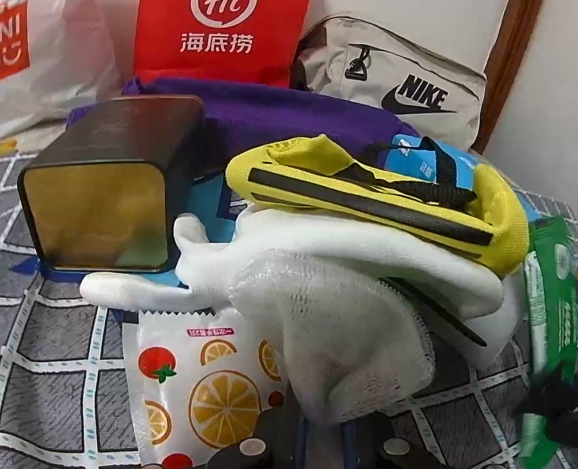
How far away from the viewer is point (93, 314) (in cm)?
13.0

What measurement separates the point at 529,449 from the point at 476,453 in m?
0.03

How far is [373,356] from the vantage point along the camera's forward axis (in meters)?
0.08

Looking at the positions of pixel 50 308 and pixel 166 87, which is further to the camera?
pixel 166 87

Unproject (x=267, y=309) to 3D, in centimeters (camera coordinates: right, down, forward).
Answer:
(-0.5, 1.8, 8.0)

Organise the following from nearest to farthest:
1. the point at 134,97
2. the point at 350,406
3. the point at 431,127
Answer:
the point at 350,406, the point at 134,97, the point at 431,127

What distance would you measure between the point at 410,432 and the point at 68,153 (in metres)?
0.19

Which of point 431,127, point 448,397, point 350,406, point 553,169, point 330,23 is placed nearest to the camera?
point 350,406

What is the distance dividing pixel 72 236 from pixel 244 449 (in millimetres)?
133

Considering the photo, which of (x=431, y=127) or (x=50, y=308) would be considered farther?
(x=431, y=127)

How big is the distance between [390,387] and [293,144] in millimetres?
92

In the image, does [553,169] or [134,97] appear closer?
[134,97]

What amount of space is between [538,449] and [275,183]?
0.16 meters

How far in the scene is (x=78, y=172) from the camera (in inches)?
4.77

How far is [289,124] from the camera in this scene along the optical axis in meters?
0.38

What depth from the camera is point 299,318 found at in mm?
79

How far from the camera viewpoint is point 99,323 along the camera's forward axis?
12.6 cm

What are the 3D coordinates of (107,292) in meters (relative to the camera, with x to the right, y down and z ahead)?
(-0.075, 0.020, 0.119)

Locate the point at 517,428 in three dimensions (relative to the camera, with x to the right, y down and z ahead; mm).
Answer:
(113, 90, 111)

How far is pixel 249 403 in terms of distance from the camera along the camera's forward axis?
9.2 cm

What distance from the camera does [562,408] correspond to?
0.09m

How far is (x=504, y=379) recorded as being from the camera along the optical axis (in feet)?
0.44

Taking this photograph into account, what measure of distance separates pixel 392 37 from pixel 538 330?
1.629 ft
